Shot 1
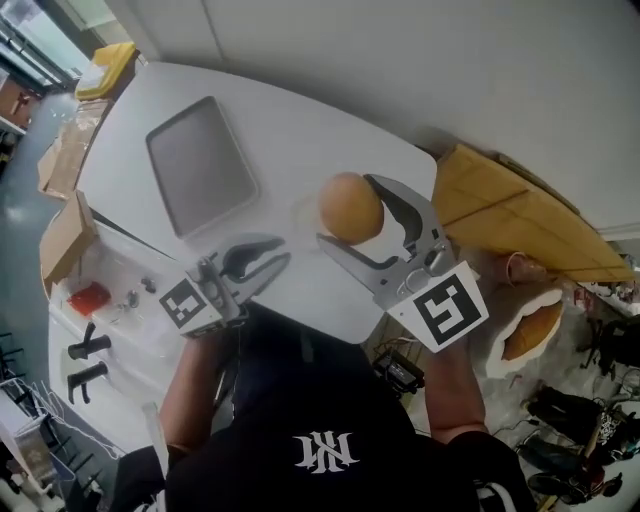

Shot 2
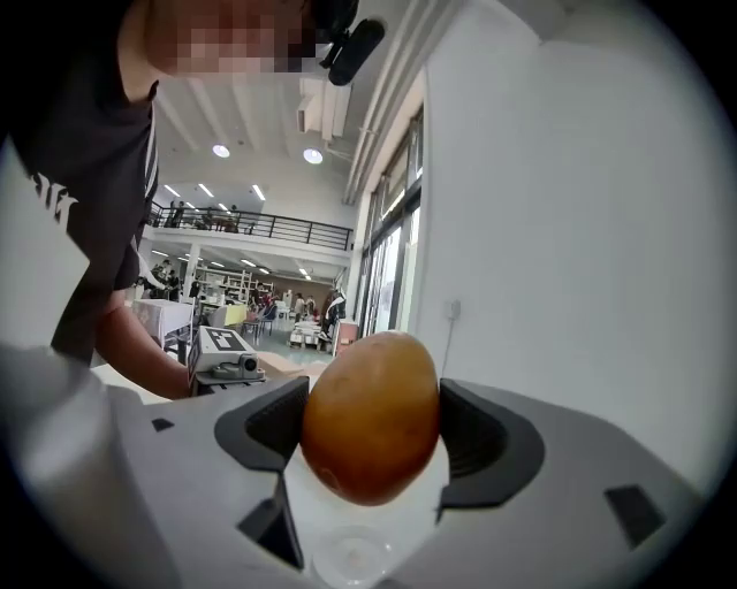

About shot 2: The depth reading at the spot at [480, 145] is 0.59 m.
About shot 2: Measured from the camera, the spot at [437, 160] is 0.97 m away.
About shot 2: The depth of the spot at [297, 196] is 4.35 m.
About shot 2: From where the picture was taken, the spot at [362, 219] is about 4.11 m away.
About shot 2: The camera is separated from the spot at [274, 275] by 5.32 m.
